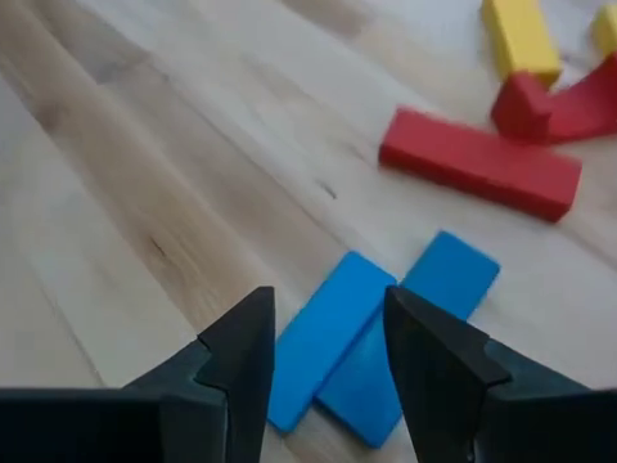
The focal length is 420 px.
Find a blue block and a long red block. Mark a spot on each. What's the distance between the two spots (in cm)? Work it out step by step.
Blue block: pixel (320, 335), depth ≈ 16.7 cm
Long red block: pixel (519, 175), depth ≈ 19.2 cm
Difference in the image plane ≈ 11.6 cm
Depth difference = 19.2 - 16.7 = 2.5 cm
Distance = sqrt(difference in the image plane^2 + depth difference^2) = sqrt(11.6^2 + 2.5^2) = 11.9 cm
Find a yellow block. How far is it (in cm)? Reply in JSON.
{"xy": [526, 52], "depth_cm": 22.5}
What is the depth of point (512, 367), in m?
0.065
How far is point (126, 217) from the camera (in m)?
0.218
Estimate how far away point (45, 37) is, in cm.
29.4
